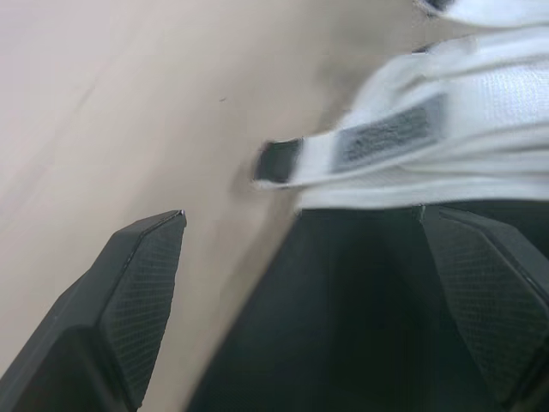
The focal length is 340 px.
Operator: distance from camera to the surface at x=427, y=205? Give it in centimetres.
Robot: Approximately 9.6 centimetres
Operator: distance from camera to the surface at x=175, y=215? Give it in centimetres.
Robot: Approximately 9.5 centimetres
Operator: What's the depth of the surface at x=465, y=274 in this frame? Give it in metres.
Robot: Approximately 0.078 metres
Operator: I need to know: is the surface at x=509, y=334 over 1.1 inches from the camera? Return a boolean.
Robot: True
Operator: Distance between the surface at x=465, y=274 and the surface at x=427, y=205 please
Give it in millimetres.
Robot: Approximately 24 millimetres
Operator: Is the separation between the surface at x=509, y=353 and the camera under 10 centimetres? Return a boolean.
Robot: True
